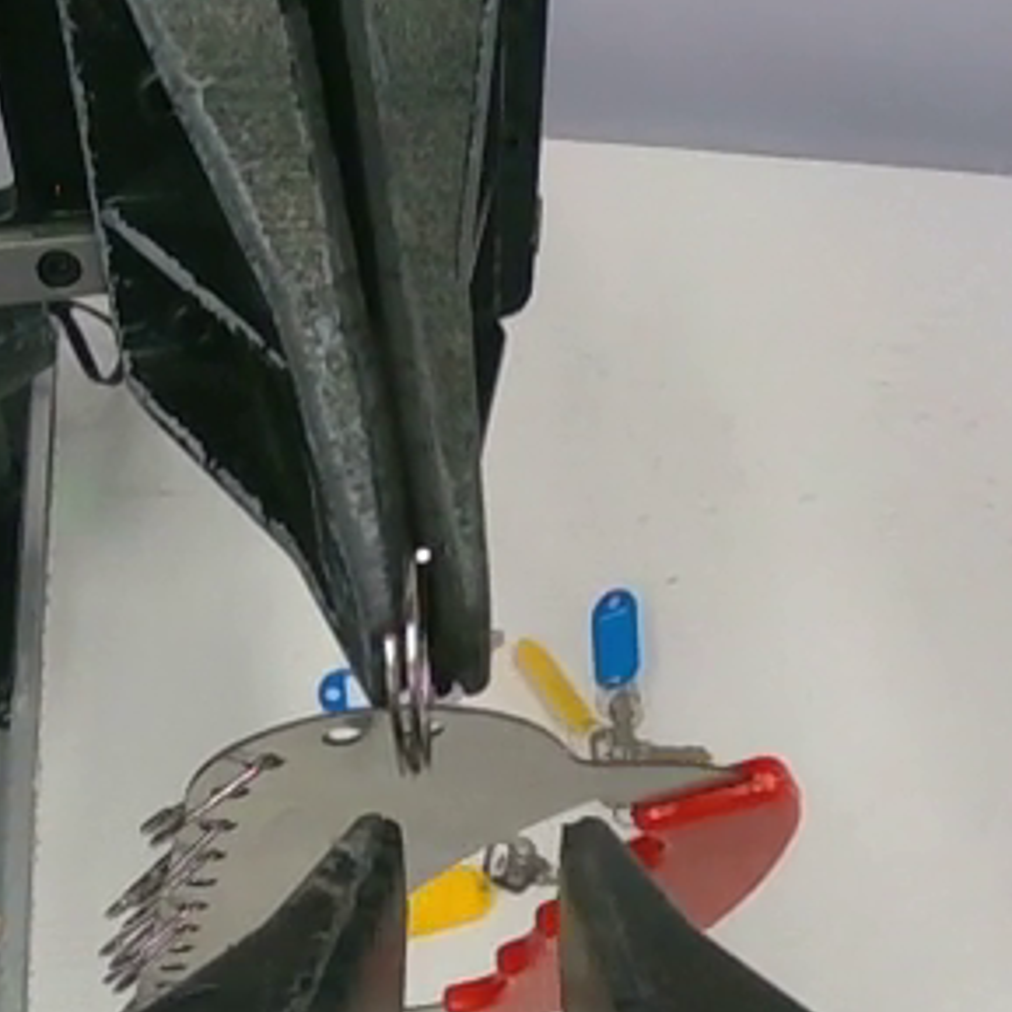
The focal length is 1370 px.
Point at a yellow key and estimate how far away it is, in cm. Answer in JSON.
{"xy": [534, 660], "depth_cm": 57.9}
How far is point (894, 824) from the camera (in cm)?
57.9
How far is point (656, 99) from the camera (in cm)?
81.1
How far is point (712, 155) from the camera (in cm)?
77.1
